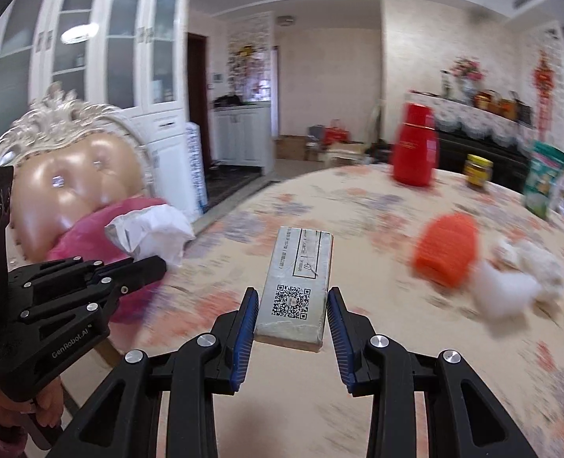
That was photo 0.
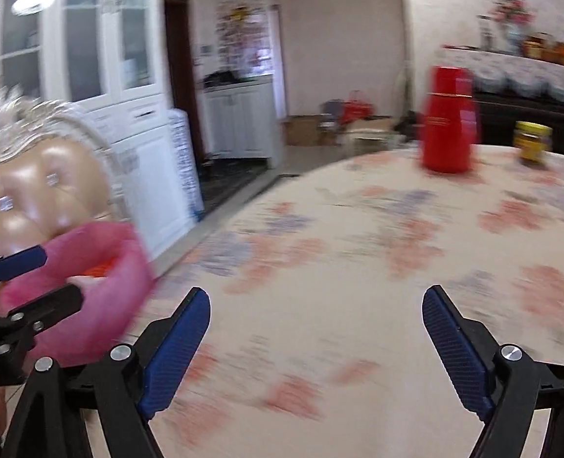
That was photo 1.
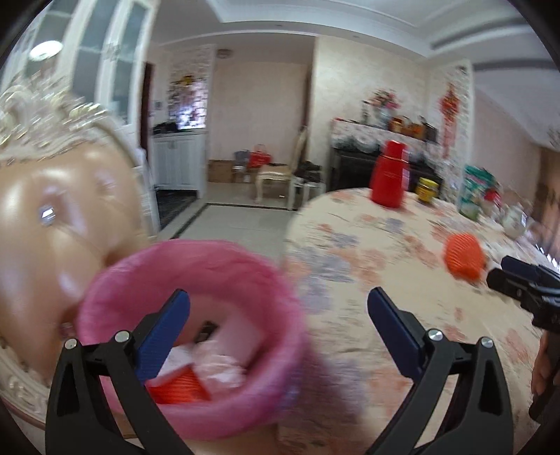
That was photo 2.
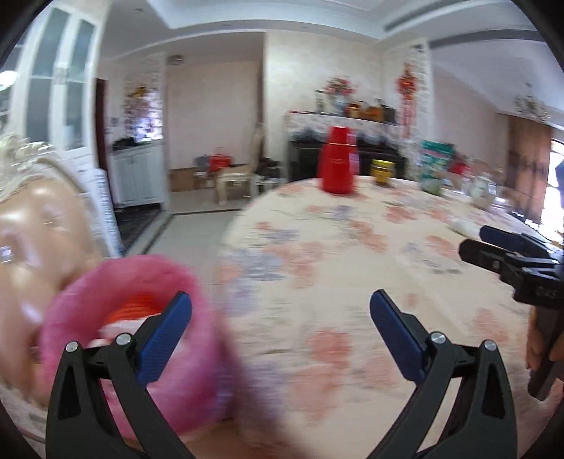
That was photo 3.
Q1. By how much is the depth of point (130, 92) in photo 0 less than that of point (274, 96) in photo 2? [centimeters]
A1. 227.2 cm

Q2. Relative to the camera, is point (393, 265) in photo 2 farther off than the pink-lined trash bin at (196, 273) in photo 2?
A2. yes

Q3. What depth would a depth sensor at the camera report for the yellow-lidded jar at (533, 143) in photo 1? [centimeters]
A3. 53.7 cm

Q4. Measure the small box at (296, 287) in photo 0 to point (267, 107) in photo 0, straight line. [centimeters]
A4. 327.3 cm

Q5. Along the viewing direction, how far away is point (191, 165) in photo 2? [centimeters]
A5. 280.7 cm

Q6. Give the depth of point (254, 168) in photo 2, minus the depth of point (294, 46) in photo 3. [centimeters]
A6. 174.3 cm

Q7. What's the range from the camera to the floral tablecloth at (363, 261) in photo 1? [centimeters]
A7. 34.7 cm

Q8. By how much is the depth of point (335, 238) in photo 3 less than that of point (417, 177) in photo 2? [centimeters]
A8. 184.2 cm

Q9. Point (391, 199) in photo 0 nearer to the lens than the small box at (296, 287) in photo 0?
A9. no

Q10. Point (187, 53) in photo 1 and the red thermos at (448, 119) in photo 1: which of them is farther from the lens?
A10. point (187, 53) in photo 1

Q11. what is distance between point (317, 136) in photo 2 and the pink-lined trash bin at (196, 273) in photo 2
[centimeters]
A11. 265.6 cm

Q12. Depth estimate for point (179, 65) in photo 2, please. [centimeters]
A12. 235.8 cm

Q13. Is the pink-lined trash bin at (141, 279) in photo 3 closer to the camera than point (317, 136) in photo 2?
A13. yes

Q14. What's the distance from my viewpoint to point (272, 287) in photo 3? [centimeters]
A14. 29.4 cm

